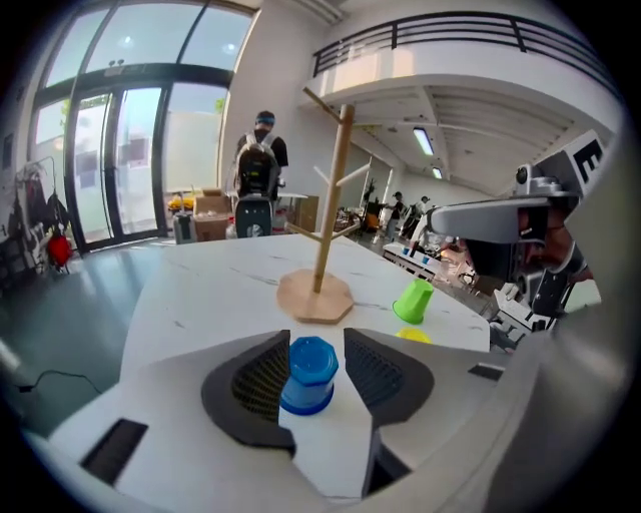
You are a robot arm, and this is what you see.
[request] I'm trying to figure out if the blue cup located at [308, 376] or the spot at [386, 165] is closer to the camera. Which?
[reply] the blue cup located at [308, 376]
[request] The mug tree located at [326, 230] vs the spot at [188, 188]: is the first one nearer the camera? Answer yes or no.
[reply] yes
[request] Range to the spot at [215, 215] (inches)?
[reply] roughly 64.1 in
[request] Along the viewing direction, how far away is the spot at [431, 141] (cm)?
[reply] roughly 250.0 cm
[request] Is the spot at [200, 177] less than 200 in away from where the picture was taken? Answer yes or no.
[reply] yes
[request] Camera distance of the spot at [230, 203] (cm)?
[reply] roughly 186.4 cm
